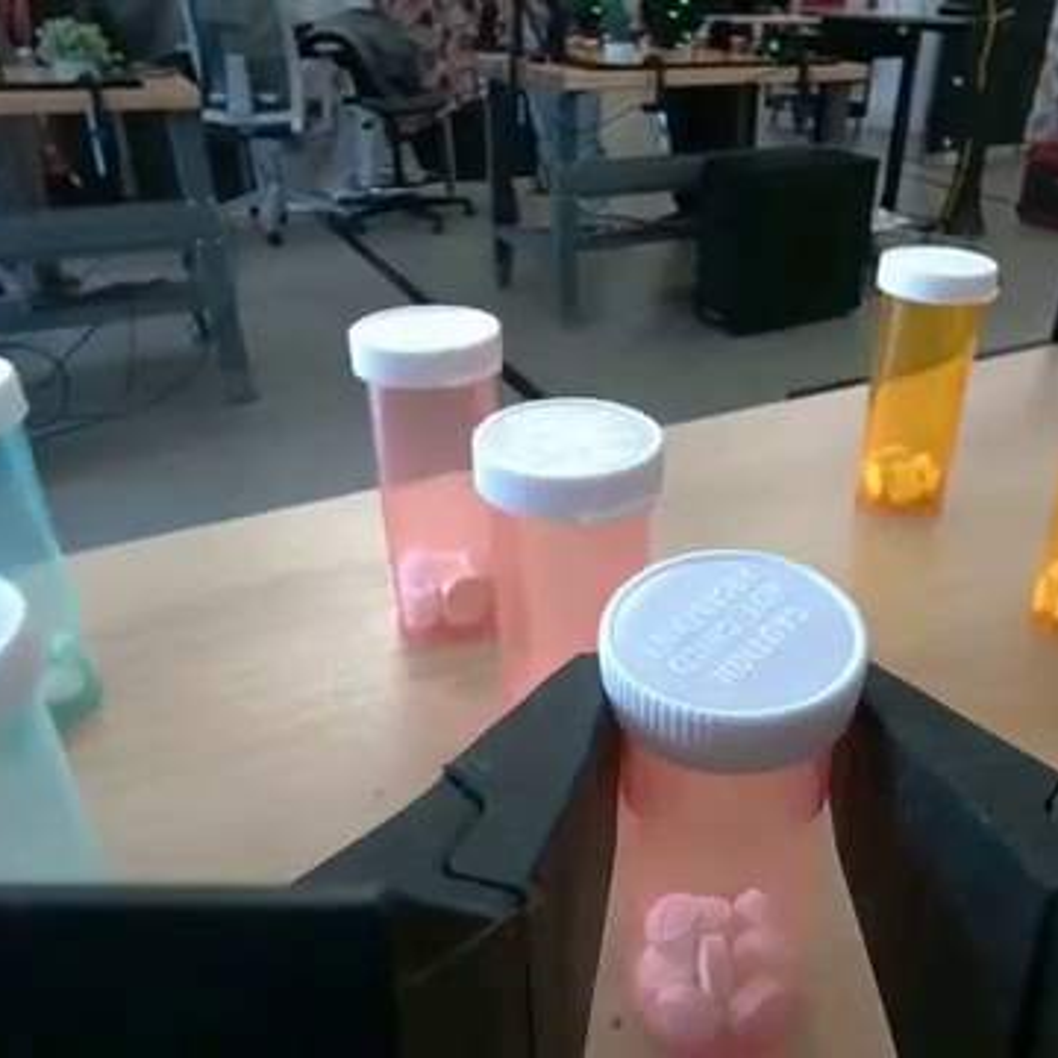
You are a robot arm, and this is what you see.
> Would you say the cap located at [568, 451] is wider than 1.3cm? Write 1 for yes and 0 for no.
1
> Report the point-to-point distance between the cap located at [568, 451] and the pink white-capped medicine bottle located at [733, 633]. (in centimetres) Roughly is fine.
approx. 5cm
> The pink white-capped medicine bottle located at [733, 633] and the cap located at [568, 451]: which is further from the camera?
the cap
